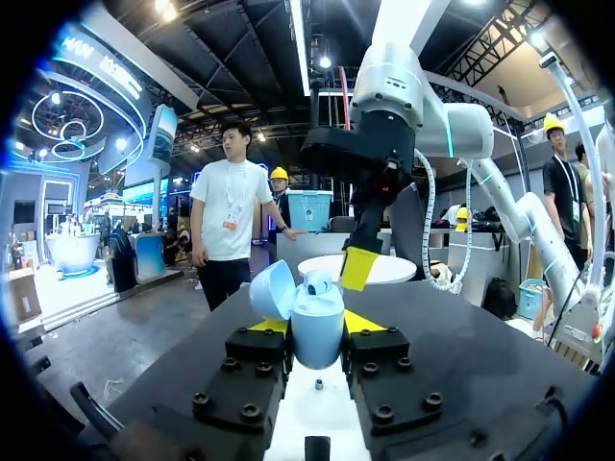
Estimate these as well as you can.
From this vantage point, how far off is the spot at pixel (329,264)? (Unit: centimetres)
114.6
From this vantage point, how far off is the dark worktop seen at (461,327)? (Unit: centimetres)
30.4
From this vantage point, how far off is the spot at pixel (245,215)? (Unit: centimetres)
111.4
